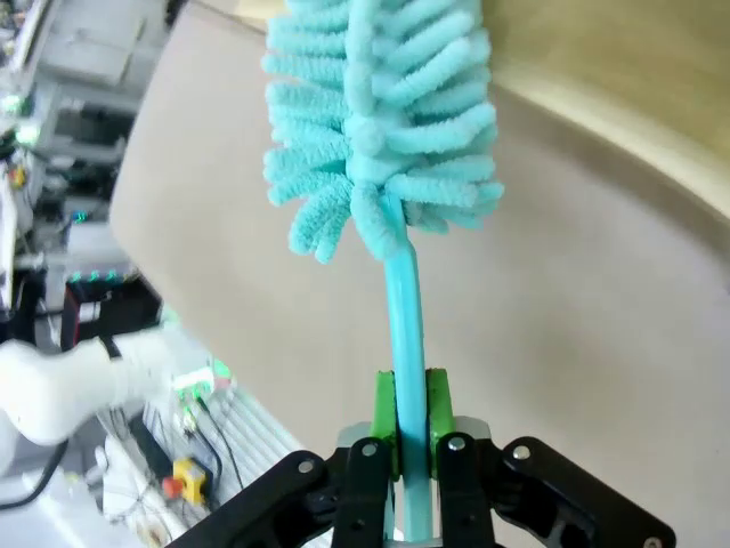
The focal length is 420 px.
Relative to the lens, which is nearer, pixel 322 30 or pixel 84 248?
pixel 322 30

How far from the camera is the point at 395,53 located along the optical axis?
10.6 centimetres

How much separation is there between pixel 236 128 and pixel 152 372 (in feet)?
1.374

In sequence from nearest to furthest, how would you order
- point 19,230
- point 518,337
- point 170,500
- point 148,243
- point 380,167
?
1. point 380,167
2. point 518,337
3. point 148,243
4. point 170,500
5. point 19,230

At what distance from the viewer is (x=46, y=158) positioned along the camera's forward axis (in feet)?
4.640

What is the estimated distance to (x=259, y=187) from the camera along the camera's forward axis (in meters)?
0.430

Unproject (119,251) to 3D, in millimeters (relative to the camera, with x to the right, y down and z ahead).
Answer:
(-1262, -179, 1966)

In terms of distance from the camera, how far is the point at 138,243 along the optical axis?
58.0 centimetres

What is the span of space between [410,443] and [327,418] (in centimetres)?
30.6

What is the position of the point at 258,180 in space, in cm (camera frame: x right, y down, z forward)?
(-10.5, -11.2, 43.0)

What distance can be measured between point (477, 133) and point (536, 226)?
20.2 centimetres

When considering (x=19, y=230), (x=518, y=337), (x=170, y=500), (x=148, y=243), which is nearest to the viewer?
(x=518, y=337)

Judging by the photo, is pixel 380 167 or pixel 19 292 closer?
pixel 380 167

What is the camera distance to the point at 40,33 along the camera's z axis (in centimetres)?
110.2

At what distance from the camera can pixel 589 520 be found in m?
0.072

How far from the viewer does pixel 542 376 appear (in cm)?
29.2

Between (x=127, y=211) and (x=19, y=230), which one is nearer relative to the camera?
(x=127, y=211)

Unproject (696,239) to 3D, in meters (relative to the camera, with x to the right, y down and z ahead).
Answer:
(0.239, -0.032, 0.221)

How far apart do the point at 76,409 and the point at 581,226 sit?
25.02 inches

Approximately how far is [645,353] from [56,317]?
8.843ft

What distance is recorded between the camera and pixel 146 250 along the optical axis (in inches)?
22.35

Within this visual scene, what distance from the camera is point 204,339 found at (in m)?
0.506

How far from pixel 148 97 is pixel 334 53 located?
0.588 meters
